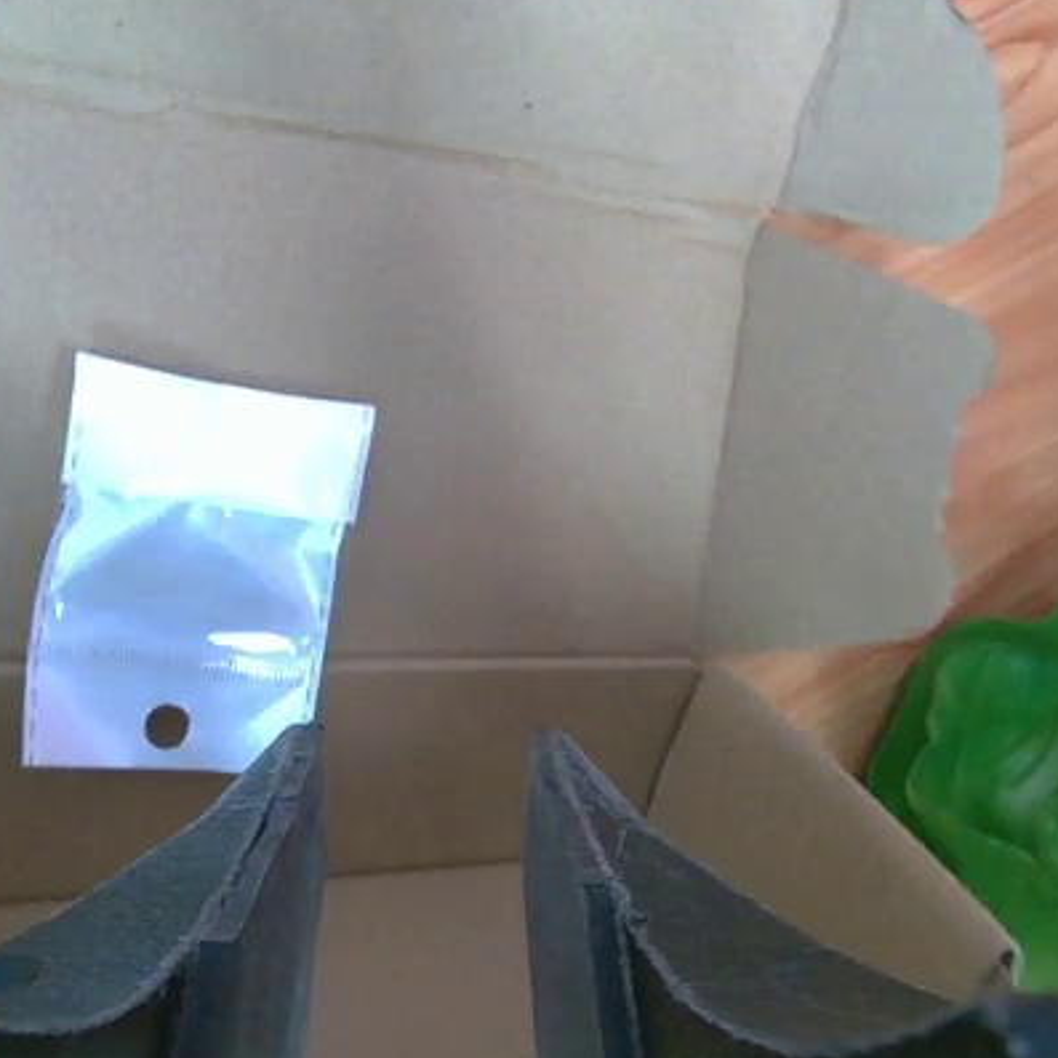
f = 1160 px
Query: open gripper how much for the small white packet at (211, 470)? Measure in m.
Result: 0.050 metres.
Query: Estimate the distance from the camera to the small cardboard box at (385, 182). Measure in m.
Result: 0.195 metres.
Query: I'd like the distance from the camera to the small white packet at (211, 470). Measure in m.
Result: 0.196 metres.
